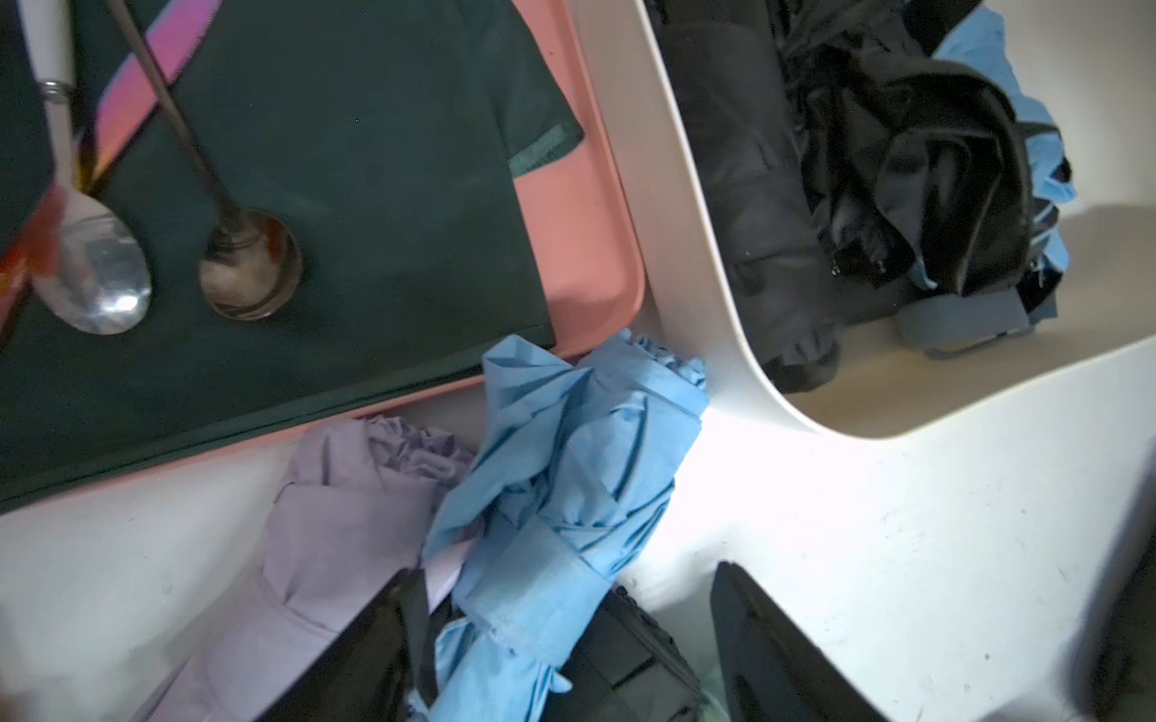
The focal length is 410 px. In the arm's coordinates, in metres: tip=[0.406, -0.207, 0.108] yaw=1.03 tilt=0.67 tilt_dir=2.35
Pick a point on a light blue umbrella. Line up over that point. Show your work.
Light blue umbrella: at (583, 451)
Going straight down, the gripper lands at: (550, 543)
Gap right in the image ≈ 0.010 m
Gap up in the image ≈ 0.026 m
Image right, in the arm's axes = (cos(yaw), sin(yaw)) = (cos(1.03), sin(1.03)) = (0.515, 0.857)
Image up, in the arm's axes = (-sin(yaw), cos(yaw)) = (-0.857, 0.515)
Move = gap right × image right + gap up × image up = 0.010 × (0.515, 0.857) + 0.026 × (-0.857, 0.515) = (-0.017, 0.022) m
Target = tip + move = (0.406, -0.207) + (-0.017, 0.022) = (0.389, -0.185) m
Distance to move = √((-0.017)² + 0.022²) = 0.028 m
Lined up already (within 0.02 m)? 0.028 ≥ 0.02, so no
